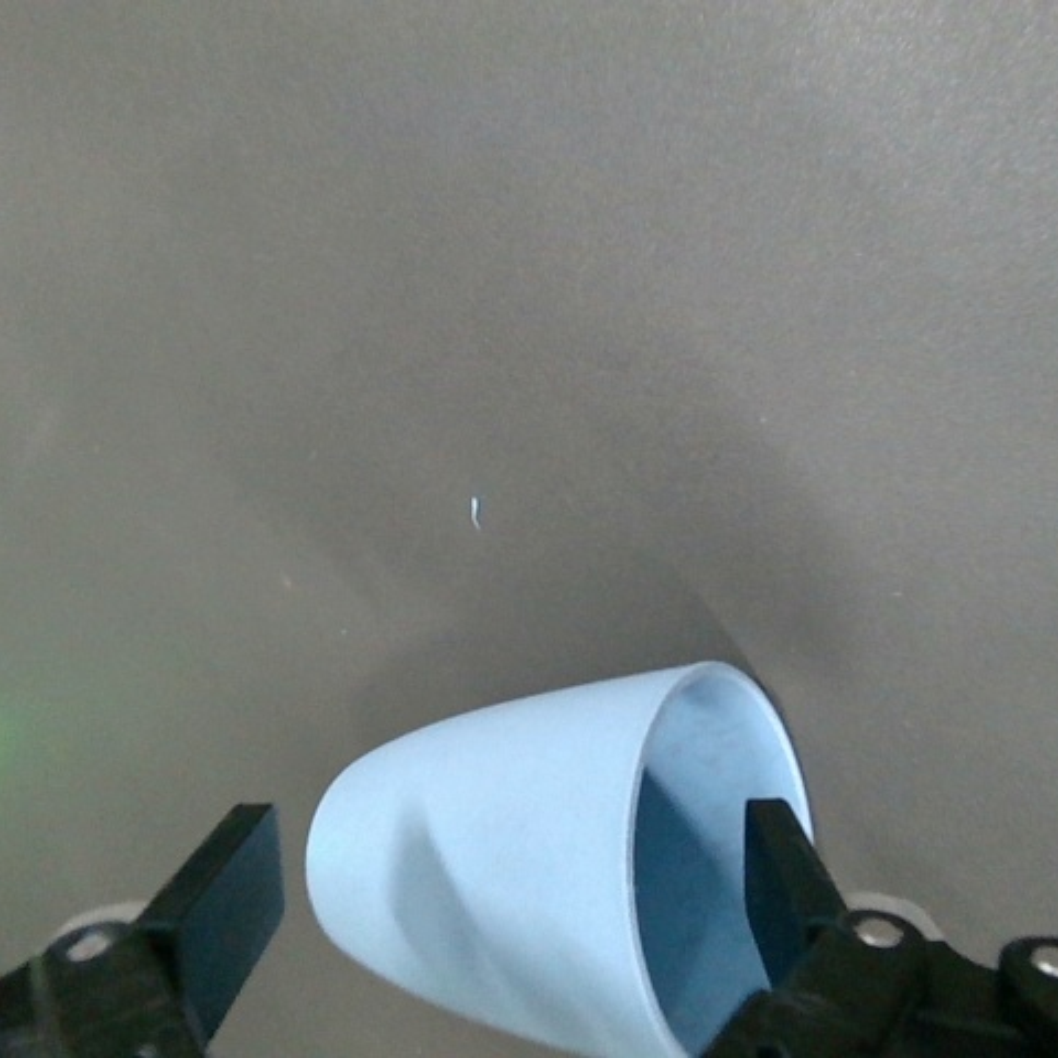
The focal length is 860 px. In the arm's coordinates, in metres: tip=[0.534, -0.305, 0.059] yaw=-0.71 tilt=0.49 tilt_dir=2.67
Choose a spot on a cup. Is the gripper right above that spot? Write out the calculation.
Cup: pixel (525, 860)
Where the gripper would land: (515, 861)
Error right in the picture ≈ 0.008 m
Error up in the picture ≈ 0.008 m
Picture right, in the arm's axes = (cos(yaw), sin(yaw)) = (cos(-0.71), sin(-0.71)) = (0.758, -0.652)
Picture up, in the arm's axes = (-sin(yaw), cos(yaw)) = (0.652, 0.758)
Move = error right · picture right + error up · picture up = 0.008 · (0.758, -0.652) + 0.008 · (0.652, 0.758) = (0.011, 0.001) m
New position = tip + move = (0.534, -0.305) + (0.011, 0.001) = (0.545, -0.304) m
Length of the move = √(0.011² + 0.001²) = 0.011 m
Lined up (within 0.02 m)? 0.011 < 0.02, so yes
